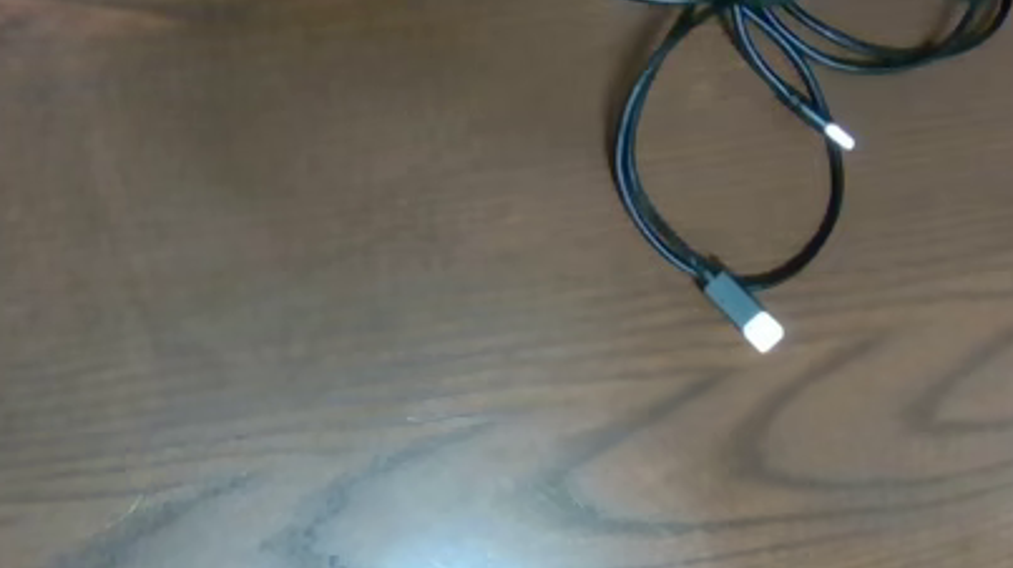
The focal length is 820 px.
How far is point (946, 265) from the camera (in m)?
0.40
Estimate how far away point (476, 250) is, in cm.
35.2
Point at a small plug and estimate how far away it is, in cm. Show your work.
Location: (730, 297)
Edges: (712, 277), (776, 345)
Span in pixels = √((776 - 712)² + (345 - 277)²) = 93 px
Real span ≈ 4.5 cm
Distance = focal length × real span / span in pixels = 820 × 4.5 / 93 = 39.7 cm
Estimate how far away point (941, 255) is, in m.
0.40
